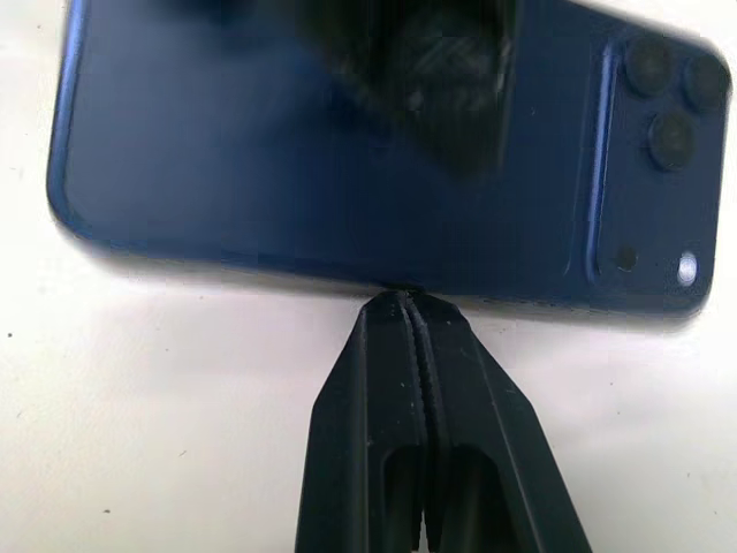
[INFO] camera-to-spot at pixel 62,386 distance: 9 centimetres
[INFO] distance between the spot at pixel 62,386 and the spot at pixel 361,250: 6 centimetres
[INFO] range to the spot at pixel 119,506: 9 centimetres
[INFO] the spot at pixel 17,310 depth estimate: 8 centimetres
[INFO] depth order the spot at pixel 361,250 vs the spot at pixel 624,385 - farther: the spot at pixel 624,385
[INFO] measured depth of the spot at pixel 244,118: 9 centimetres
